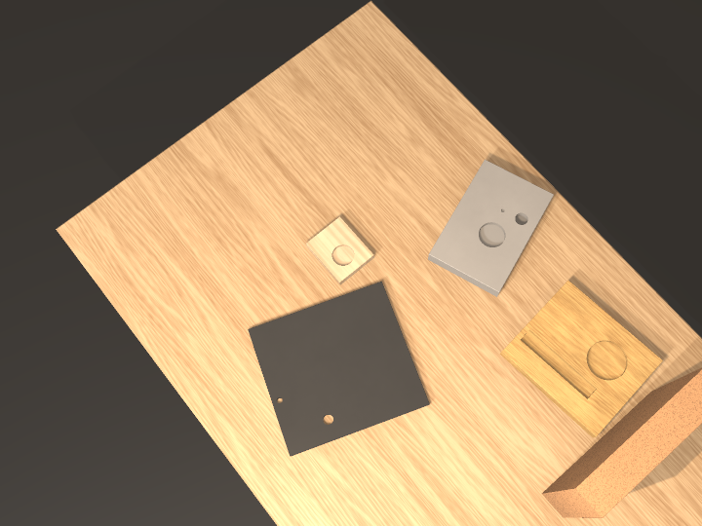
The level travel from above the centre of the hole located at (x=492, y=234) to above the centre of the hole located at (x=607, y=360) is 7.9 inches.
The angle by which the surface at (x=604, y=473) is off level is 0°.
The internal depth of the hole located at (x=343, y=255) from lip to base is 0.2 inches.
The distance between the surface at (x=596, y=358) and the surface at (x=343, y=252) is 12.9 inches.
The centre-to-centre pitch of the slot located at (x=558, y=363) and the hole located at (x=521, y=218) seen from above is 7.2 inches.
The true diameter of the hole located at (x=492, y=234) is 1.3 inches.
